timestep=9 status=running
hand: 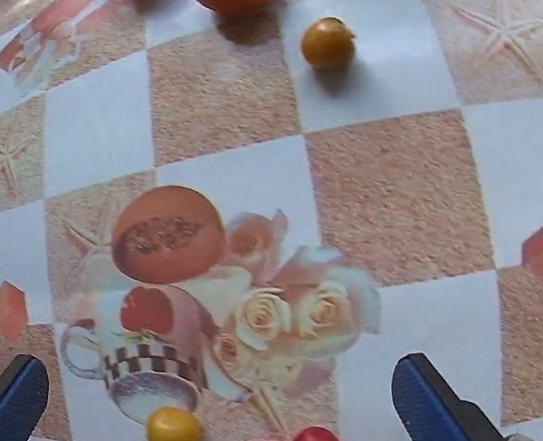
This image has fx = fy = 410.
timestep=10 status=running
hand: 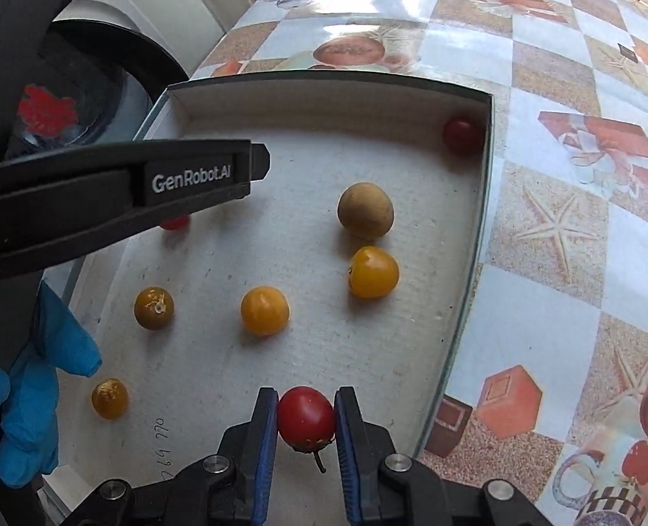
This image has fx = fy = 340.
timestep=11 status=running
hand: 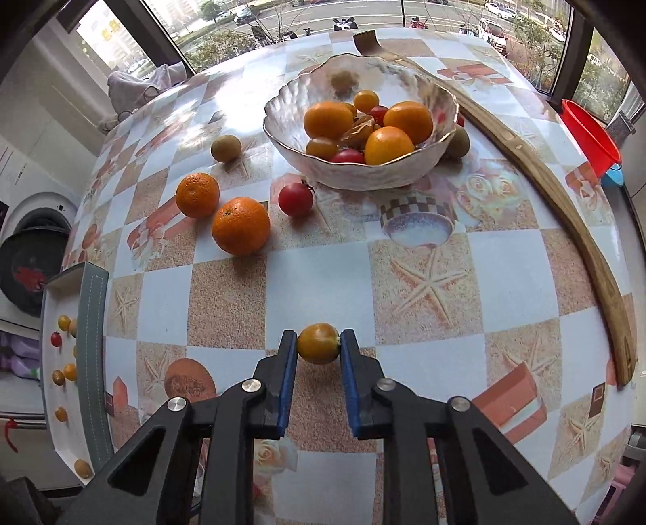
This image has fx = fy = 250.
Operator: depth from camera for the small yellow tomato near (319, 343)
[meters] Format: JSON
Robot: {"answer_m": 0.112}
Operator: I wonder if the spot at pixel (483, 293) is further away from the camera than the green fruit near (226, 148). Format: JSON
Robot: {"answer": false}
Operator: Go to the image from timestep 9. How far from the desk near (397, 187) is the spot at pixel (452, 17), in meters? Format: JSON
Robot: {"answer_m": 0.083}
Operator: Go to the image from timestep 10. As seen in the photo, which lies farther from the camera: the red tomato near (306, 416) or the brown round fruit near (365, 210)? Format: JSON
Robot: {"answer": "brown round fruit"}
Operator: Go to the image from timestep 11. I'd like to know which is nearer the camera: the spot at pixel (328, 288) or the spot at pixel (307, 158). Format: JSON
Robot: {"answer": "spot at pixel (307, 158)"}
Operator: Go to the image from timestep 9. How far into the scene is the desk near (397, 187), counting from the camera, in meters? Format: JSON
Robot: {"answer_m": 0.151}
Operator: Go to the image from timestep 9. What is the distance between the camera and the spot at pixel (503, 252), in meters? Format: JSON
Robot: {"answer_m": 0.138}
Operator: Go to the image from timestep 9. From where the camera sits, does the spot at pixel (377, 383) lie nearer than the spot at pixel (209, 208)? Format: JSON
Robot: {"answer": true}
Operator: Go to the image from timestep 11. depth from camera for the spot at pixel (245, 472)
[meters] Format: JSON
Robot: {"answer_m": 0.043}
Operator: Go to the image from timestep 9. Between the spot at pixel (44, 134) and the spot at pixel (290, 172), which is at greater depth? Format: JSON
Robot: {"answer": "spot at pixel (44, 134)"}
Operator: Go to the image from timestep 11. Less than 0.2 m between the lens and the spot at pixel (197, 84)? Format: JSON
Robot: {"answer": false}
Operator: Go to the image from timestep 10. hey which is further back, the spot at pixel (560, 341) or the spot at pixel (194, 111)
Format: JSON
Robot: {"answer": "spot at pixel (194, 111)"}
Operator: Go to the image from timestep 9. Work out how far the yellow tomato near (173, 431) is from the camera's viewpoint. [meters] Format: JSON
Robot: {"answer_m": 0.140}
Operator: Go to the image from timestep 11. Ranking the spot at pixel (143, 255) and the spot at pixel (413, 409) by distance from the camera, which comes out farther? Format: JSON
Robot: {"answer": "spot at pixel (143, 255)"}
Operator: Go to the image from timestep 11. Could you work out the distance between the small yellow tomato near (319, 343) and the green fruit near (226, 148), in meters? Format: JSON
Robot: {"answer_m": 0.178}
